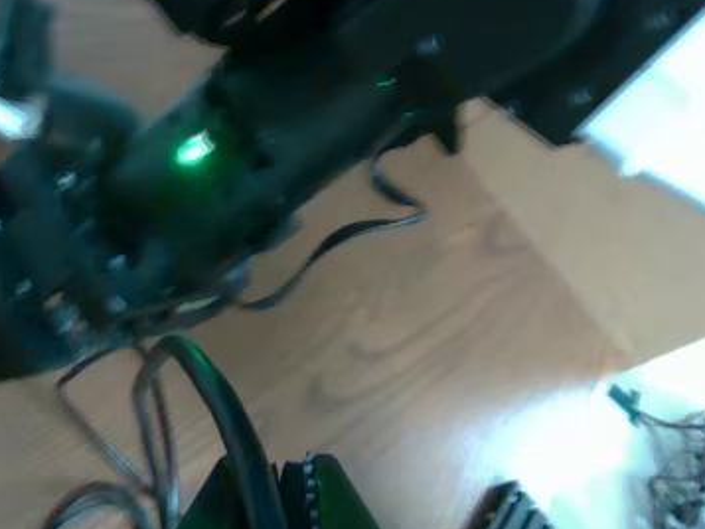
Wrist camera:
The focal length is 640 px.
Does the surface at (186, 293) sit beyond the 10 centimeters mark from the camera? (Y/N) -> Y
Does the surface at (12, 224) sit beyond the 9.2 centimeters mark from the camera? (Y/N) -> Y
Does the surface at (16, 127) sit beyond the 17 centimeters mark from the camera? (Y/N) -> Y
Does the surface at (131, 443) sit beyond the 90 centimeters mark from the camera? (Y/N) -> N
